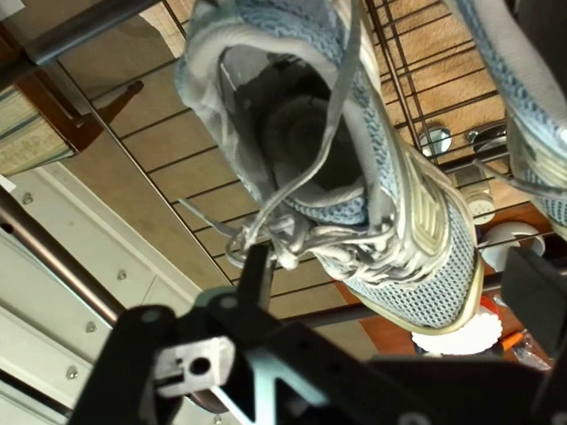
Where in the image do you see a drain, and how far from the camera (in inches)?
No drain visible
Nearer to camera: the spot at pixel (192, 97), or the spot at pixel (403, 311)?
spot at pixel (192, 97)
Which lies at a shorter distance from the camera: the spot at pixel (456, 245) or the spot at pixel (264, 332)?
spot at pixel (264, 332)
